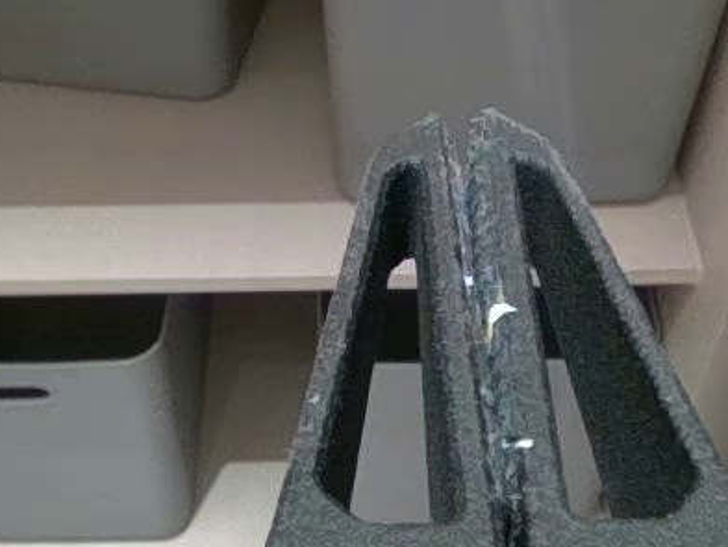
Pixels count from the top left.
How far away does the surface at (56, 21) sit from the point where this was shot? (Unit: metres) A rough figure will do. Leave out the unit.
0.86

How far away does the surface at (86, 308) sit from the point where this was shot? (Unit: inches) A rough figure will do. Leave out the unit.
42

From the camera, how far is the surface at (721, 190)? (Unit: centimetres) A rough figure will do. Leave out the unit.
77

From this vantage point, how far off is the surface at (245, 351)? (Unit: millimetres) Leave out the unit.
1268

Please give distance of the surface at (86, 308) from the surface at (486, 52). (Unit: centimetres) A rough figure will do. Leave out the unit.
50

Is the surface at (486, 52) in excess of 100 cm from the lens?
No.

